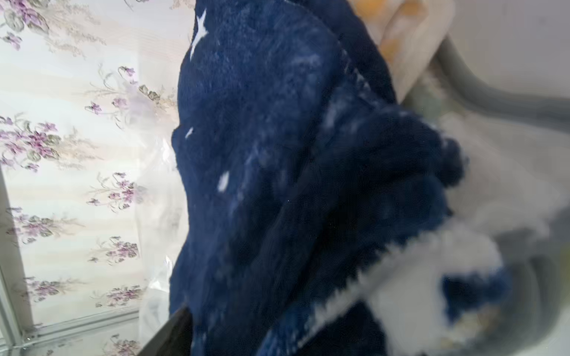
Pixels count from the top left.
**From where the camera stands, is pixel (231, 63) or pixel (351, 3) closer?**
Pixel (351, 3).

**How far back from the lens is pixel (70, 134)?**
471 mm.

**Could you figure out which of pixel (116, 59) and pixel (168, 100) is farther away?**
Pixel (168, 100).

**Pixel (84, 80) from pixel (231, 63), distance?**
436 mm.

